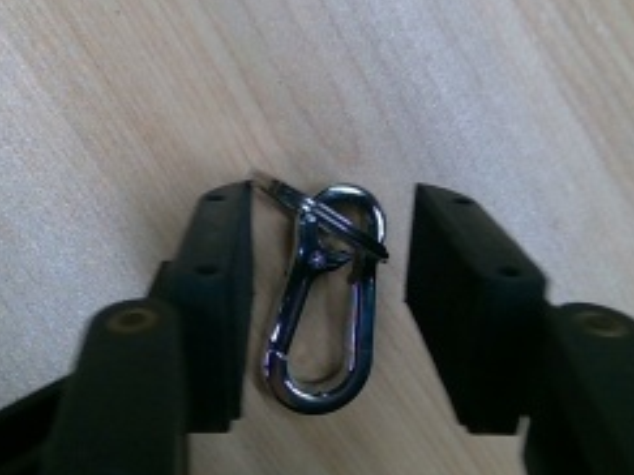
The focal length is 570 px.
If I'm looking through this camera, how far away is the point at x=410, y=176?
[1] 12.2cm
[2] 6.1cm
[1]
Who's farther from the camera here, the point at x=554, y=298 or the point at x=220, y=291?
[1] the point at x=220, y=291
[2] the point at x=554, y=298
[2]
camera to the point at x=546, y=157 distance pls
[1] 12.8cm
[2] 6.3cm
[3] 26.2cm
[1]
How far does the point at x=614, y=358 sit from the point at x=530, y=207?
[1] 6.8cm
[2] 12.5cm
[1]
